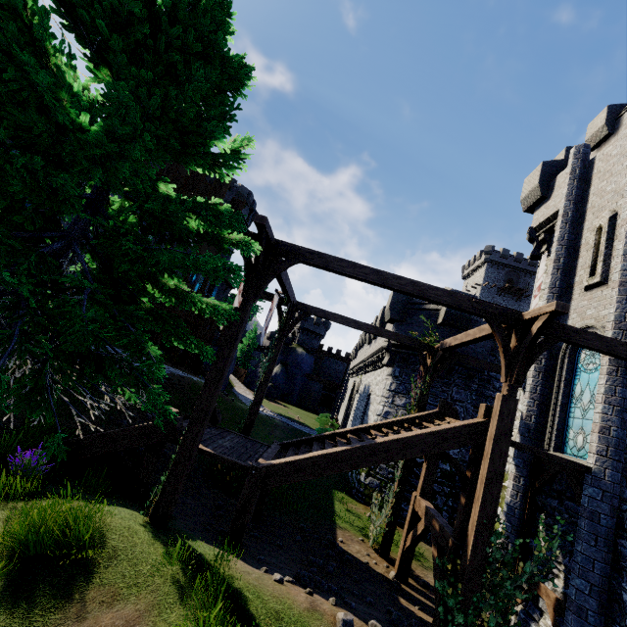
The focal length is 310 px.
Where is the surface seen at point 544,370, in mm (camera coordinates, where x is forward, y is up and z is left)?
(10609, -1940, -7808)

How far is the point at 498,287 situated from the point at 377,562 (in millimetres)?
57452

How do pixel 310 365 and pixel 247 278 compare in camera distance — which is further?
pixel 310 365

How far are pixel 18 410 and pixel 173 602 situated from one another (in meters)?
3.67

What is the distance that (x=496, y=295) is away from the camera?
57.0 meters

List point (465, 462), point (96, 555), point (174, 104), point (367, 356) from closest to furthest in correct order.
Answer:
1. point (174, 104)
2. point (96, 555)
3. point (465, 462)
4. point (367, 356)

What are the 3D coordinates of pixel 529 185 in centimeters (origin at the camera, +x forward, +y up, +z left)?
(1470, 599, -1013)

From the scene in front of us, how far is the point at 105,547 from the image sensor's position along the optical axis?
16.8ft

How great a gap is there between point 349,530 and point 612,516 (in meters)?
8.46

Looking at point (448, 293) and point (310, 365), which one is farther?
point (310, 365)

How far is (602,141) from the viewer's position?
16.9m

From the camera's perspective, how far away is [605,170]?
11.2m

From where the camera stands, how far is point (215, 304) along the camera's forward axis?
5.16 m

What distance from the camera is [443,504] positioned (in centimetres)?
1453

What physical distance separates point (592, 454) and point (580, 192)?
9832 mm

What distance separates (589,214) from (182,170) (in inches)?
1309

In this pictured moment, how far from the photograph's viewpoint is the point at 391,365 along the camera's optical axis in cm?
1780

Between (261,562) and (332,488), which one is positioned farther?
(332,488)

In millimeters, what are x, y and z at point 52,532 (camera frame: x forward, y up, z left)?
(5137, -3588, 4278)

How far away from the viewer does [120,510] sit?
6195 millimetres

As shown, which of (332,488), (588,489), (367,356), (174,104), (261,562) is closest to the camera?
(174,104)

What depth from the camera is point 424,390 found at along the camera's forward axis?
1209 cm

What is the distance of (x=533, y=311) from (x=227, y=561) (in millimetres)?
7749
